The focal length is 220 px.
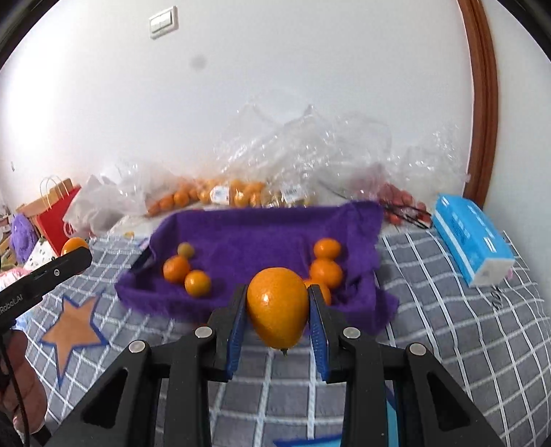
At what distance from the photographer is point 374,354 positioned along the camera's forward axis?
0.061m

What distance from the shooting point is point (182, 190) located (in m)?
0.525

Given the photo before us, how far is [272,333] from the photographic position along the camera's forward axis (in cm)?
9.5

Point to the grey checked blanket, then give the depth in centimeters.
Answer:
[454, 331], 16.4 centimeters

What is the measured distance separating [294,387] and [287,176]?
1.178 ft

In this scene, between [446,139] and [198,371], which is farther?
[446,139]

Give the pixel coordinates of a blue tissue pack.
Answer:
(472, 237)

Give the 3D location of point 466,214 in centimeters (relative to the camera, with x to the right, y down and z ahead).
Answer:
(28.9, -1.8, 24.5)

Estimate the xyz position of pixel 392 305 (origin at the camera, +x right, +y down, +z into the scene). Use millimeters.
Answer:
(135, 94, 219)

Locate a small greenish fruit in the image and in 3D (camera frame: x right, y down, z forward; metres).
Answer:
[186,248], at (-0.140, 0.039, 0.329)

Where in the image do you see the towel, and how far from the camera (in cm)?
(258, 237), 36.9 cm

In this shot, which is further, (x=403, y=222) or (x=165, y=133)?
(x=165, y=133)

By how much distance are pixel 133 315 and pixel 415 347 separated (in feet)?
1.057

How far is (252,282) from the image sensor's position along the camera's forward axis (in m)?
0.110

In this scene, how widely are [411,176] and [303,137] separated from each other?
0.241m

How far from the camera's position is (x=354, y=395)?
4.6 centimetres

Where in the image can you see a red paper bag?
(56,212)

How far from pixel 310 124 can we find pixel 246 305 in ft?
1.431

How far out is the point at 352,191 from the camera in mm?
390

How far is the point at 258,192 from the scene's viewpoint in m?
0.472

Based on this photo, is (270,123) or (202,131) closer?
(270,123)

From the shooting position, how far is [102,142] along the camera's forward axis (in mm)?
562
